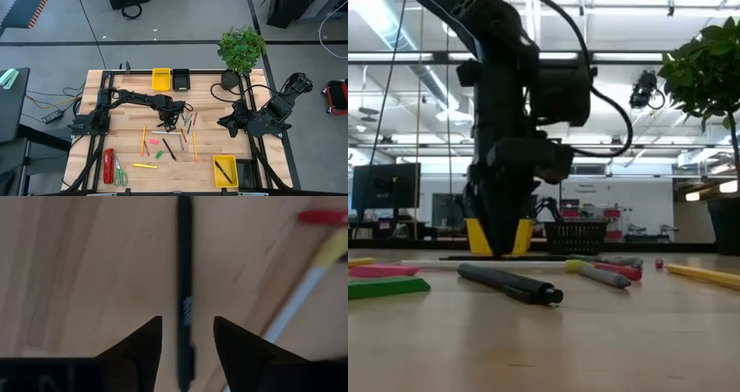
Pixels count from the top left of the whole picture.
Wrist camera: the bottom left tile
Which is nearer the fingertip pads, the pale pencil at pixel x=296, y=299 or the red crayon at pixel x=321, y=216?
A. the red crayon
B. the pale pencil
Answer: B. the pale pencil
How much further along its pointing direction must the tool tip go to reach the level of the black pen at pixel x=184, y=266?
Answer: 0.5 centimetres.
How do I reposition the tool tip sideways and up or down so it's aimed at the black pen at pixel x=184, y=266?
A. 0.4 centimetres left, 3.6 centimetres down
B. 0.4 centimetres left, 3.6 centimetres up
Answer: B. 0.4 centimetres left, 3.6 centimetres up
